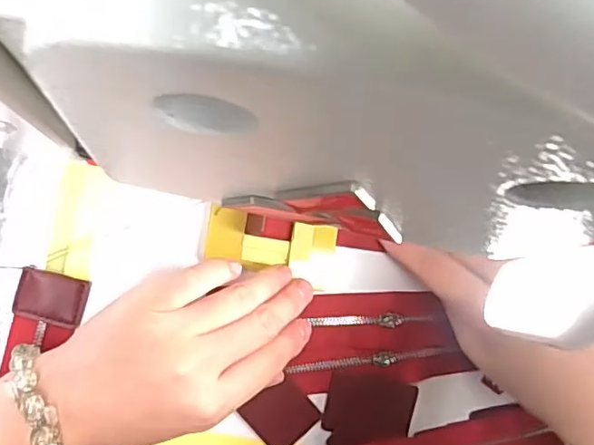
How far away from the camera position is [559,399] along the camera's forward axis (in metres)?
0.294

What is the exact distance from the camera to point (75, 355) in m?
0.248

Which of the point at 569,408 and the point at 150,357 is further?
the point at 569,408

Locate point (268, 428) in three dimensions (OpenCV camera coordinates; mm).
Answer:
(-17, 116, 311)

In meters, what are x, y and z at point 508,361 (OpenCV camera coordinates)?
(0.109, 0.073, 0.300)

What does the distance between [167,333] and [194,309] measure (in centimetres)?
1.6

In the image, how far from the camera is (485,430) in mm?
335

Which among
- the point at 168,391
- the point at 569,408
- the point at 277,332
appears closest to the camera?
the point at 168,391

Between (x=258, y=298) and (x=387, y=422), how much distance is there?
0.126 metres

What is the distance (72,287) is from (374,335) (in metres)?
0.171

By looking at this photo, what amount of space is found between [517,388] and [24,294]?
10.50 inches

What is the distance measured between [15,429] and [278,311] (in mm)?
132

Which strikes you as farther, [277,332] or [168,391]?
[277,332]

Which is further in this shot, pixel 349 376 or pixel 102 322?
pixel 349 376

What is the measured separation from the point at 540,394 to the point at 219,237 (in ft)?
0.613

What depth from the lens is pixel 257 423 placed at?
0.310 m

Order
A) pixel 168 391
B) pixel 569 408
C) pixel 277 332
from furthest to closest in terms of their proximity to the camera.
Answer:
pixel 569 408 > pixel 277 332 > pixel 168 391

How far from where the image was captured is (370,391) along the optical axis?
0.324 meters

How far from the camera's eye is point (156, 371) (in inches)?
9.18

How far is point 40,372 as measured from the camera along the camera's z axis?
250 mm

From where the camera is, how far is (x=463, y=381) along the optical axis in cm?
33.5

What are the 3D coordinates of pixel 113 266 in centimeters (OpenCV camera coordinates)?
(-10.2, 2.5, 30.1)

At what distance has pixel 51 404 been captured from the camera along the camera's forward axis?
0.241 metres
